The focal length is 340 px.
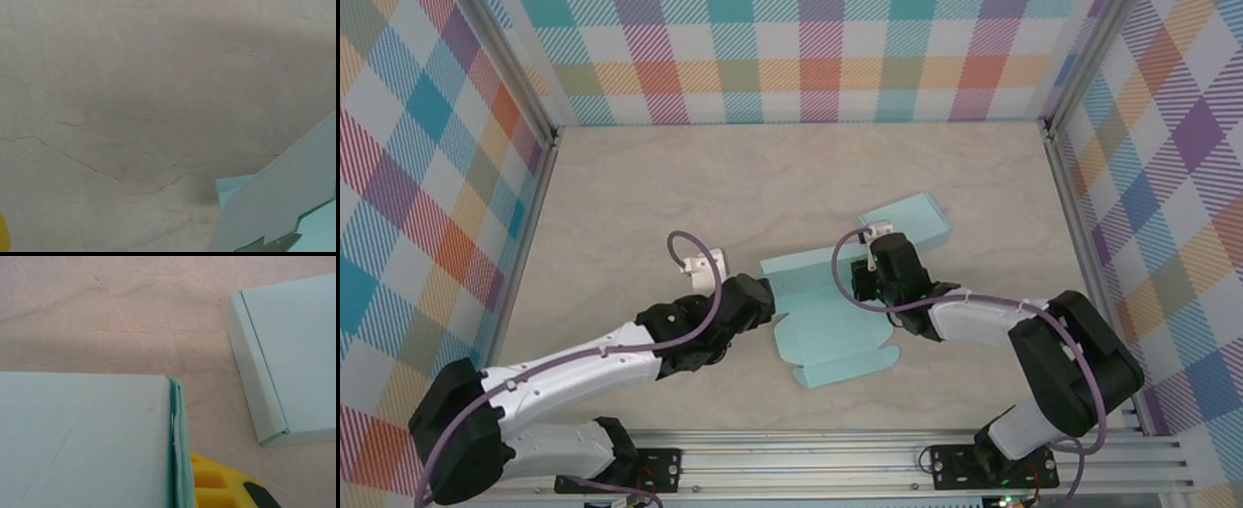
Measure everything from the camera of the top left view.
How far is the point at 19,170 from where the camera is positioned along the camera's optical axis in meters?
0.210

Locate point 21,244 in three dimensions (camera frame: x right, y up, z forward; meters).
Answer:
(-0.084, -0.068, 0.199)

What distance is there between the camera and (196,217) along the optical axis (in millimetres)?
223

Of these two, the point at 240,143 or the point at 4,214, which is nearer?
the point at 4,214

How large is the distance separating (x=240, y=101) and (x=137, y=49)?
0.086 meters

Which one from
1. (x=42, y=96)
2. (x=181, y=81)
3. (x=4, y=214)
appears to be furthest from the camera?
(x=181, y=81)

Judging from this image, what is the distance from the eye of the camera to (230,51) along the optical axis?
0.263m

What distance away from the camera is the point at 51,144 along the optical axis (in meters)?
0.217

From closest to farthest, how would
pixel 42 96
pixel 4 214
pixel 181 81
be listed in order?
pixel 4 214 → pixel 42 96 → pixel 181 81

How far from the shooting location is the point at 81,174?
216mm

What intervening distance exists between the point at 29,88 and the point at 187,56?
0.374 ft

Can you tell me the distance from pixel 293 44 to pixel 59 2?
19.0 centimetres

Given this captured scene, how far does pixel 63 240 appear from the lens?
0.669 feet

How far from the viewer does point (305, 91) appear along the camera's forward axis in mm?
266

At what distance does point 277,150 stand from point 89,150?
0.134 m

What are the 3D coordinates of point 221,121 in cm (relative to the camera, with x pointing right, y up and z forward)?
(3.9, 0.3, 24.5)

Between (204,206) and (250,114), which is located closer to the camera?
(204,206)

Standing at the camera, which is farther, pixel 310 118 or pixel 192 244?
pixel 310 118

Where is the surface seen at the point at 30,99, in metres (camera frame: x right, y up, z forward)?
(-0.090, 0.018, 0.222)

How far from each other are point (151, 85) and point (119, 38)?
4.3 cm

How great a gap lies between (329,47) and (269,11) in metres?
0.061

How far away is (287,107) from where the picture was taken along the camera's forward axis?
259mm

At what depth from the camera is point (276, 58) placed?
270 mm
